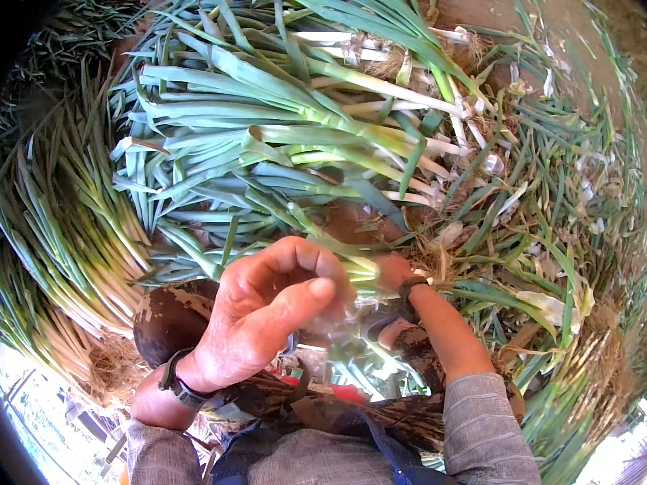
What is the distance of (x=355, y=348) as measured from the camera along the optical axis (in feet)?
2.418

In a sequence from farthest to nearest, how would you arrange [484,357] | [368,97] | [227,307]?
[368,97]
[484,357]
[227,307]

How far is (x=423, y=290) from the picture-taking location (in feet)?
1.462

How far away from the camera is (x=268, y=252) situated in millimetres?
161

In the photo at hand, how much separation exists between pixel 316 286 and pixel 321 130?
38.2 centimetres

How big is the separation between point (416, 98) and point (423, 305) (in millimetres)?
424

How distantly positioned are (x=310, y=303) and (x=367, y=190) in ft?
1.600

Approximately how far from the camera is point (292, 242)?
0.534 ft

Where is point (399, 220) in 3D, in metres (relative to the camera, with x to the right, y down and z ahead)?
(0.206, -0.062, 0.654)

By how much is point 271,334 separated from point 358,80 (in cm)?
47.3

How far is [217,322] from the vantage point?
0.150 m

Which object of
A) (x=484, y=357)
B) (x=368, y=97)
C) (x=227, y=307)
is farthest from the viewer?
(x=368, y=97)

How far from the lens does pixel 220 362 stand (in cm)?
14.1

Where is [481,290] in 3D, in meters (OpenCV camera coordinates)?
(0.471, 0.146, 0.626)

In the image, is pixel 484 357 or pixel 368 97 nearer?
pixel 484 357

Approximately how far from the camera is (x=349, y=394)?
0.497 metres

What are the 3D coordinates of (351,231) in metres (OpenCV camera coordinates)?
(0.074, -0.030, 0.654)

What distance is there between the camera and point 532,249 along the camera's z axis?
0.642 m

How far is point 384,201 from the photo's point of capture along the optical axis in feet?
2.016

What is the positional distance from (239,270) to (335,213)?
526 mm

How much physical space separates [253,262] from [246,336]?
0.048 m
